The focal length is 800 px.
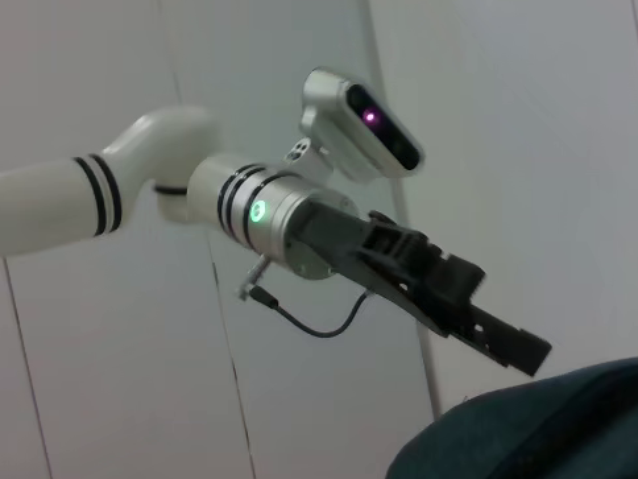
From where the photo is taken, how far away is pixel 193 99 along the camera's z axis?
4.482 ft

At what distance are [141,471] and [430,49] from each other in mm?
857

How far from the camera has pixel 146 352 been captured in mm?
1390

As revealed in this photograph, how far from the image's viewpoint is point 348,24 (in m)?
1.378

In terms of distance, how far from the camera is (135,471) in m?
1.396

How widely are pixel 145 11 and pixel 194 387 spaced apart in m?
0.646

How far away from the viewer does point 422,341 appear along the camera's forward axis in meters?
1.405

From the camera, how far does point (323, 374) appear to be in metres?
1.411

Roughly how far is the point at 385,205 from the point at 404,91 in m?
0.235

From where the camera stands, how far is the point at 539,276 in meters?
0.924

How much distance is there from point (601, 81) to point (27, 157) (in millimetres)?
960

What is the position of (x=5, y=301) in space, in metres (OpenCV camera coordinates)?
(-0.522, 0.103, 1.363)

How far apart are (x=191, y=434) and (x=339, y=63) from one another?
69.2 centimetres

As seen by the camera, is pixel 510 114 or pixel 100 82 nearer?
pixel 510 114

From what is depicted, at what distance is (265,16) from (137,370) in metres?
0.645

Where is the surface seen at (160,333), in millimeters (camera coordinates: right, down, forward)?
(-273, 161, 1390)

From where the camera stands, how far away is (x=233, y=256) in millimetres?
1395

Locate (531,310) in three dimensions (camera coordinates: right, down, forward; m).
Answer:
(0.256, 0.086, 0.957)

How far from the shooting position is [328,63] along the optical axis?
137.9cm

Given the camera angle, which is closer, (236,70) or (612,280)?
(612,280)
